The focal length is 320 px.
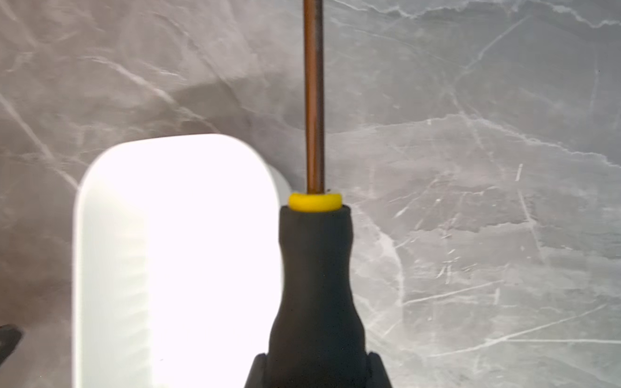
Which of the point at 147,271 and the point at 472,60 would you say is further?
the point at 147,271

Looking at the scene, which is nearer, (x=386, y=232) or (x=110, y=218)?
(x=386, y=232)

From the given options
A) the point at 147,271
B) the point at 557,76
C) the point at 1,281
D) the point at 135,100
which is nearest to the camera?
the point at 557,76

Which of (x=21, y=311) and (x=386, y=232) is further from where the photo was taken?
(x=21, y=311)

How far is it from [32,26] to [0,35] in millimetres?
51

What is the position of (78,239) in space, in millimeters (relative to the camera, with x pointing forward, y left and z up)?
(254, 177, -33)

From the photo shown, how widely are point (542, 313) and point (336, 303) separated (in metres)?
0.208

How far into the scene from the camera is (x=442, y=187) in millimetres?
229

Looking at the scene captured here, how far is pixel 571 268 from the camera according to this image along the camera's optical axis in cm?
20.3

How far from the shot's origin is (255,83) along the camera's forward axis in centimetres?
27.9

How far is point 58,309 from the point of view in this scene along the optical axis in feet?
1.119

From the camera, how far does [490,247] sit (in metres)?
0.218

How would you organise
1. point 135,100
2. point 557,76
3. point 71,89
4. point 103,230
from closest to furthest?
point 557,76, point 103,230, point 135,100, point 71,89

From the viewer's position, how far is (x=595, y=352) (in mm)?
197

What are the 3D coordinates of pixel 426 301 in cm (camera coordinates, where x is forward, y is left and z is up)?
(23.1, -8.7, -7.5)

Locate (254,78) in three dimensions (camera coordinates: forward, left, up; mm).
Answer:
(280, 48, 95)

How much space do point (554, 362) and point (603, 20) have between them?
0.221m

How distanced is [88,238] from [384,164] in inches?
9.35

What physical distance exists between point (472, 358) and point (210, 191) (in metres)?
0.244

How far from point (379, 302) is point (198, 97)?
232 millimetres

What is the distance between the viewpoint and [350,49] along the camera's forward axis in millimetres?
254

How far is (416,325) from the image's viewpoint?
232mm

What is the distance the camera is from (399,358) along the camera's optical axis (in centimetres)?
23.5
